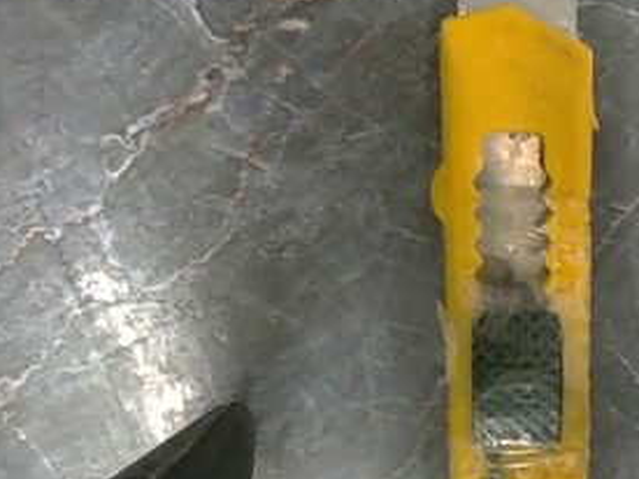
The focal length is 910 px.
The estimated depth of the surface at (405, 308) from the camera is 0.150m.
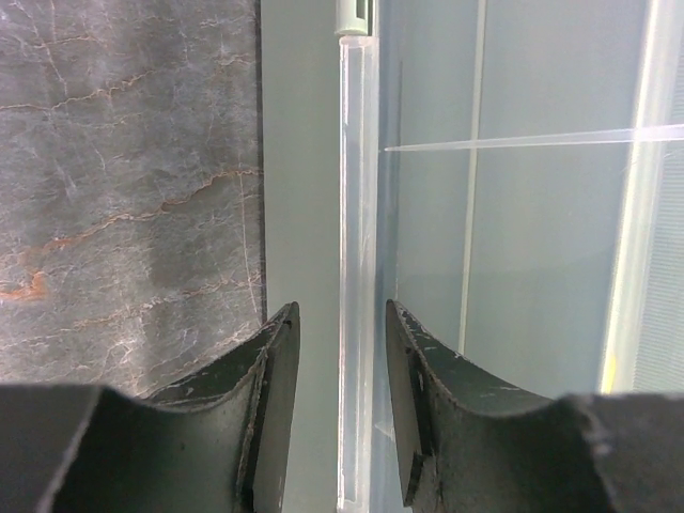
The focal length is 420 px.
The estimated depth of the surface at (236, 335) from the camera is 0.250m.
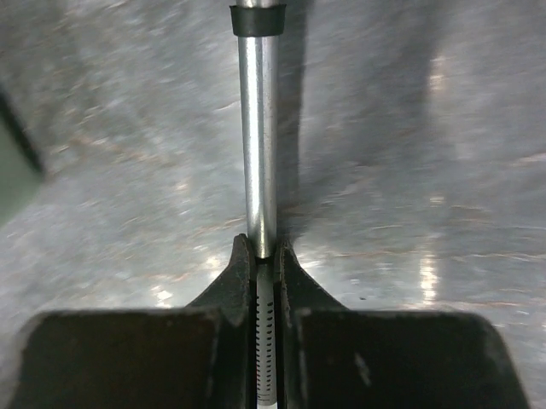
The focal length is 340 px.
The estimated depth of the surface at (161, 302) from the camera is 0.213m.
